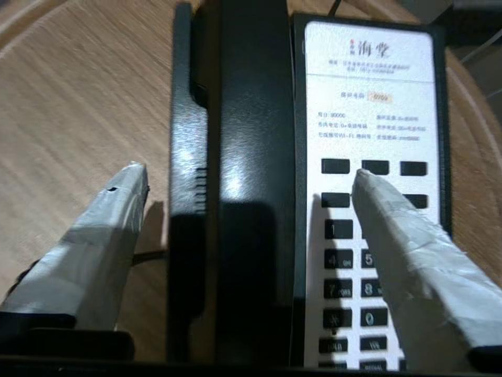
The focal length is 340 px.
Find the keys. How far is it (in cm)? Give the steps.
Pixel: (341, 259)
Opposite edges: (324, 258), (352, 258)
Size in pixels = 352 - 324 = 28 px
Real size: about 1.6 cm
Distance from the camera = focal length * real size / size in pixels = 340 * 1.6 / 28 = 19.4 cm
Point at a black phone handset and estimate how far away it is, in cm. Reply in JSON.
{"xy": [249, 131], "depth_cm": 15.2}
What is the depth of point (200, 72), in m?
0.177
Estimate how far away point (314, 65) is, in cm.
19.2
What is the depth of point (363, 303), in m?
0.188
